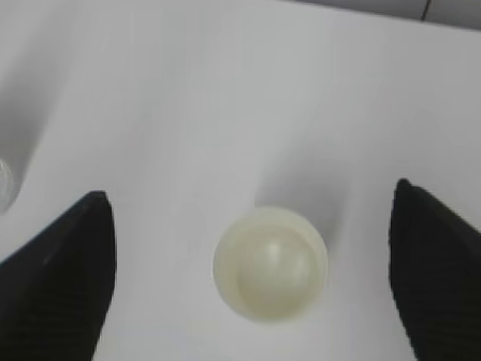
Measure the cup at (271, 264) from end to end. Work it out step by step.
Physical size ≈ 7.5 cm
Opposite edges: (229, 307), (311, 225)
Size in pixels = √((311 − 229)² + (307 − 225)²) = 116 px
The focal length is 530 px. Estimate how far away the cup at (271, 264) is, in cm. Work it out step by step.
Distance = focal length × physical size ÷ size in pixels = 530 × 7.5 ÷ 116 = 34.3 cm
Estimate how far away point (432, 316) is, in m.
0.098
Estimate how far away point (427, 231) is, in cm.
10.2
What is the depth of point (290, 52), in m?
0.509
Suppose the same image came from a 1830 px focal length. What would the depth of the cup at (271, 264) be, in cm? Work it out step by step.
Distance = focal length × physical size ÷ size in pixels = 1830 × 7.5 ÷ 116 = 118.3 cm
